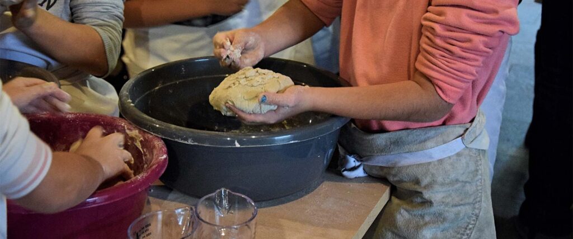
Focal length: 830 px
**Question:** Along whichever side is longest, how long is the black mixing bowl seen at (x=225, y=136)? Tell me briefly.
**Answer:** About 0.4 metres, I think.

